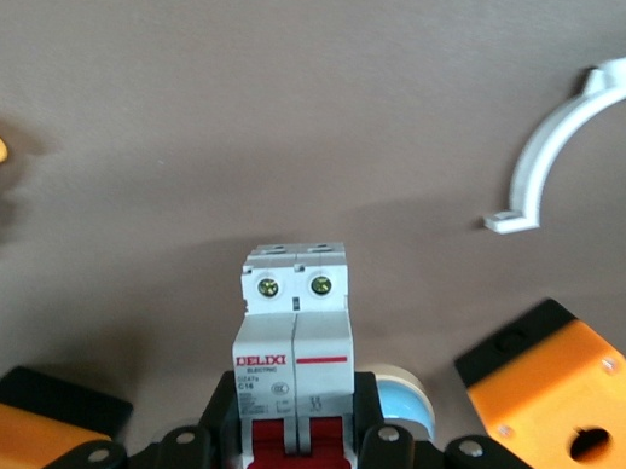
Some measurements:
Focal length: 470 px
What distance separates the breaker at pixel (297, 345) from the spot at pixel (209, 81)?
(a) 10.1 centimeters
(b) 15.9 centimeters
Answer:
b
In this image, which is closer: the spot at pixel (280, 32) or the breaker at pixel (297, 345)?
(a) the spot at pixel (280, 32)
(b) the breaker at pixel (297, 345)
Answer:
b
camera to the spot at pixel (221, 405) longer than camera to the spot at pixel (46, 369)?
(a) No
(b) Yes
Answer:
a
camera to the spot at pixel (365, 326) distance pls
(a) 7.8 centimeters
(b) 51.8 centimeters
(c) 14.7 centimeters
(d) 27.6 centimeters
Answer:
d
What depth does the camera see the spot at pixel (209, 81) at?
(a) 24.2 centimeters
(b) 50.5 centimeters
Answer:
a
How far away does the spot at pixel (254, 121) sit from the point where this was shot?
(a) 7.6 centimeters
(b) 13.7 centimeters
(c) 44.3 centimeters
(d) 24.6 centimeters
Answer:
d
Give me the depth of the spot at pixel (272, 200).
(a) 17.5 centimeters
(b) 25.7 centimeters
Answer:
b
